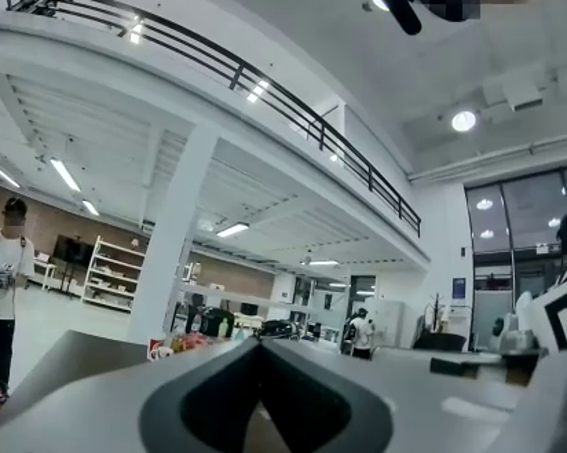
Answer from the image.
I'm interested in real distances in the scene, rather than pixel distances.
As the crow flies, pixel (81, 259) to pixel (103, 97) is 458 cm.
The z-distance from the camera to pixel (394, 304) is 417 cm.
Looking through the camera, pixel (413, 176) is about 486 cm away.
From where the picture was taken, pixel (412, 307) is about 406 cm away.
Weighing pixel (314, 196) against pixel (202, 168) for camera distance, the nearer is pixel (202, 168).
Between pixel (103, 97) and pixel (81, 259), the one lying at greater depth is pixel (81, 259).
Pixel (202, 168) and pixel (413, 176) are 526 cm apart.
